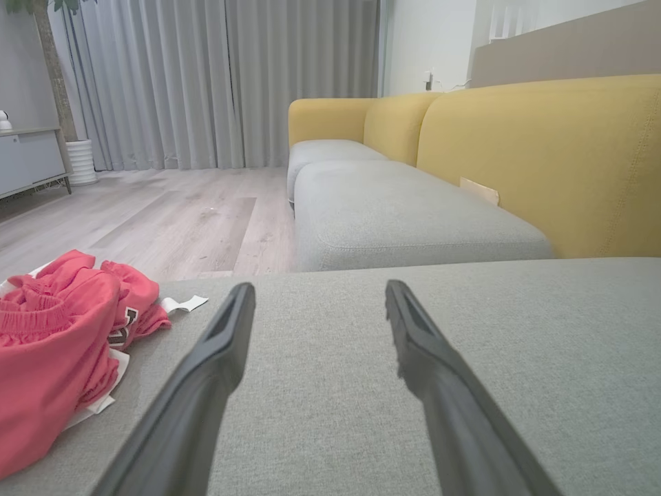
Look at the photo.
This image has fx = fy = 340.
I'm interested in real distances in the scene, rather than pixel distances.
The direct distance between the spot at (257, 121) and the spot at (606, 375) works out to 3827 millimetres.
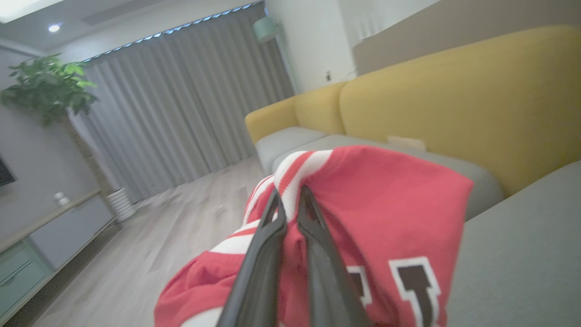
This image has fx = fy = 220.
The direct distance between the spot at (73, 202) and the spot at (194, 210) works out to 1139 millimetres.
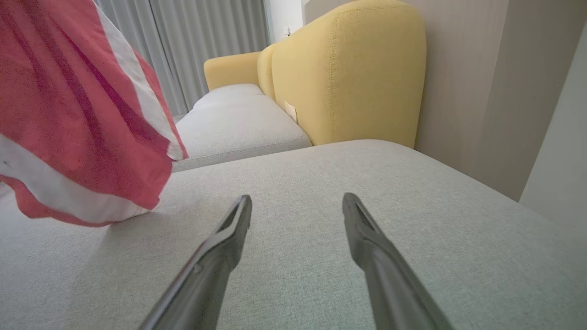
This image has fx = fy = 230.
The direct distance between the spot at (146, 28) and the spot at (49, 47) works out to 3901 millimetres.
